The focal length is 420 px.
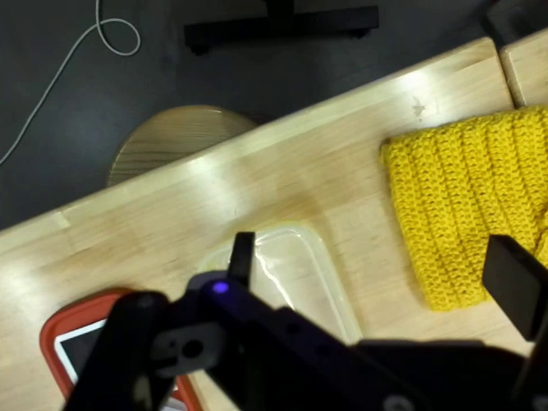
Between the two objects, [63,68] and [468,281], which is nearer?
[468,281]

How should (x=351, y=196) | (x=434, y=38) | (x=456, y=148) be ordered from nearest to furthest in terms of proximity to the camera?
(x=456, y=148) → (x=351, y=196) → (x=434, y=38)

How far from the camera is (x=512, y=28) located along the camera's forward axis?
4.046 feet

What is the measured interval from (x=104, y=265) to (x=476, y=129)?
0.366 m

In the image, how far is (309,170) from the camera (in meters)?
0.396

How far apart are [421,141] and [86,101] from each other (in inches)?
48.82

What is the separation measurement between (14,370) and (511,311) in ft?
1.497

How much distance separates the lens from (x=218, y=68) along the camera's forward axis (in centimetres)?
132.1

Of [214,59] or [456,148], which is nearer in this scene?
[456,148]

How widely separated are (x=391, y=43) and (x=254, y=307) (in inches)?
53.67

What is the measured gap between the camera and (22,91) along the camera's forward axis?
1338 millimetres

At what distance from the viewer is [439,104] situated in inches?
15.04

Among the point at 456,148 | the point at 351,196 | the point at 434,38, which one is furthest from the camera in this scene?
the point at 434,38

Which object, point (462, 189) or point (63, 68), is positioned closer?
point (462, 189)

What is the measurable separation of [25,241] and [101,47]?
1.090 m

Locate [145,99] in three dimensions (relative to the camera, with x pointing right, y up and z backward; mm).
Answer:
(-400, 334, -1338)

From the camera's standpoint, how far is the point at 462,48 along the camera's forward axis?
1.231 feet

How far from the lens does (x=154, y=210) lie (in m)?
0.403

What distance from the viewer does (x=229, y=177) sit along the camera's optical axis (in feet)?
1.309

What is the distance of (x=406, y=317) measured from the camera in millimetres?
412

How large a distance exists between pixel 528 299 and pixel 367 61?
1.298 meters

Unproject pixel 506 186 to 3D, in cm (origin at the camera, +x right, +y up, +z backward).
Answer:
(21.2, 1.7, -37.1)

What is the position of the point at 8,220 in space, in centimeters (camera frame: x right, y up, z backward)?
(-85.2, -4.9, -139.8)
